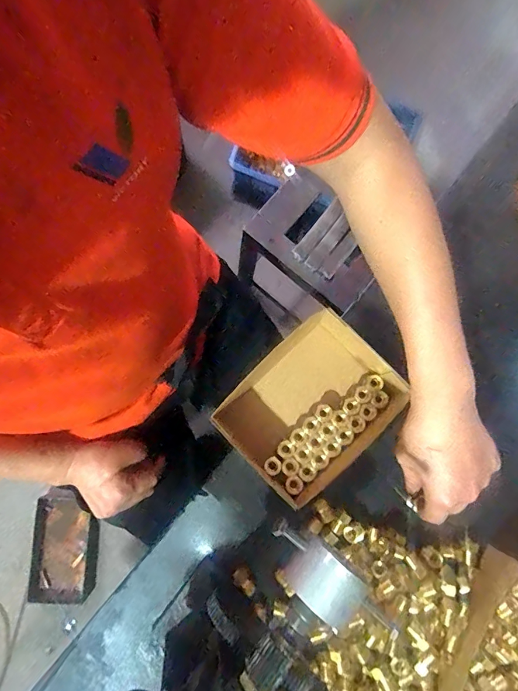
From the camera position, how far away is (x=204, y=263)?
540 millimetres

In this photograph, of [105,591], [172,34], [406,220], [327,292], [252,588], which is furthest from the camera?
[105,591]

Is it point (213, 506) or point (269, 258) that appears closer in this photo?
point (213, 506)

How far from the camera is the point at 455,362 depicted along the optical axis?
0.321 m

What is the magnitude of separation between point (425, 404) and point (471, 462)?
59 millimetres

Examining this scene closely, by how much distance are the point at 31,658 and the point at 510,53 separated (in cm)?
218.2

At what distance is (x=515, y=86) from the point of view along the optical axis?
4.540ft

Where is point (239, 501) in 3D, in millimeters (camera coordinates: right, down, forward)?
(-20, 158, 411)

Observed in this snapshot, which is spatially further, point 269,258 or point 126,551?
point 126,551

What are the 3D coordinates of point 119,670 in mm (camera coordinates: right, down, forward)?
(-131, 306, 381)

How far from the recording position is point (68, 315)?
0.265m

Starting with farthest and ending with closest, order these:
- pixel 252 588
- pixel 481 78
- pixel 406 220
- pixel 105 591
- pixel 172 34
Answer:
pixel 481 78
pixel 105 591
pixel 252 588
pixel 406 220
pixel 172 34

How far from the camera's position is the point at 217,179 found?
106.3cm

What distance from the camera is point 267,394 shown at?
1.419 feet

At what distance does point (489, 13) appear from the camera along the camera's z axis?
137.6 centimetres

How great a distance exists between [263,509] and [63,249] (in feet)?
1.006

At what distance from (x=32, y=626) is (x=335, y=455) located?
3.040ft

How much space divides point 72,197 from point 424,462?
12.48 inches

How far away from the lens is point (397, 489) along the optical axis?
42.7cm

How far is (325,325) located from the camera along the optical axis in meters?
0.442

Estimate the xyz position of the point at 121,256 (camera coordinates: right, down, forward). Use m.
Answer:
(-0.097, -0.063, 0.285)

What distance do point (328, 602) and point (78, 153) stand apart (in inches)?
10.85

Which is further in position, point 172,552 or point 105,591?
point 105,591
